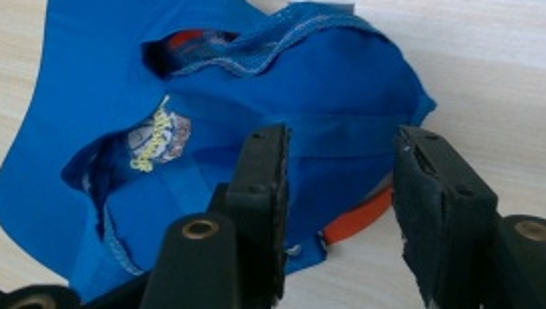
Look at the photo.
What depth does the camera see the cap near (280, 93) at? approximately 13.7 centimeters
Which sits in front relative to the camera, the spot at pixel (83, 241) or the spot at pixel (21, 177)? the spot at pixel (83, 241)
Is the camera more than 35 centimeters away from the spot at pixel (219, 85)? no
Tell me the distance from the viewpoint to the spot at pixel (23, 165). approximately 27.5 centimeters
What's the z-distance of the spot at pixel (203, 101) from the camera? approximately 17.3 centimeters
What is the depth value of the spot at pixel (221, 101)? approximately 15.8 centimeters
